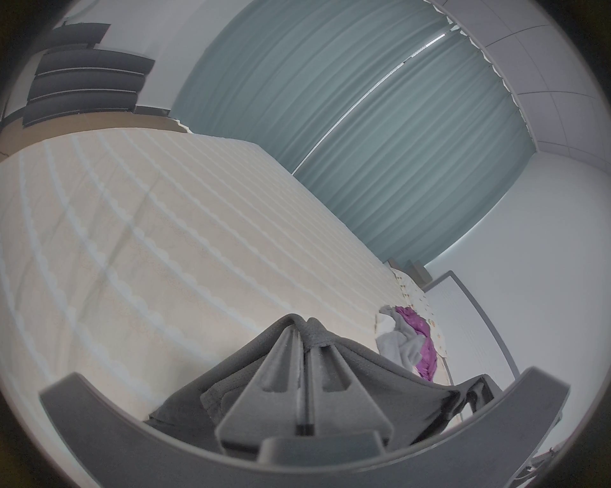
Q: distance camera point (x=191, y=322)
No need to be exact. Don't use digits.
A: seven inches
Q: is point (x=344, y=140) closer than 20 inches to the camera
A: no
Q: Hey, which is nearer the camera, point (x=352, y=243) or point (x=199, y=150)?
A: point (x=199, y=150)
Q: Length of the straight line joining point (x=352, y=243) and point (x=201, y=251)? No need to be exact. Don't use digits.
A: thirty-six inches
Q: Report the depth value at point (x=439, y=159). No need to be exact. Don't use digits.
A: forty-four inches
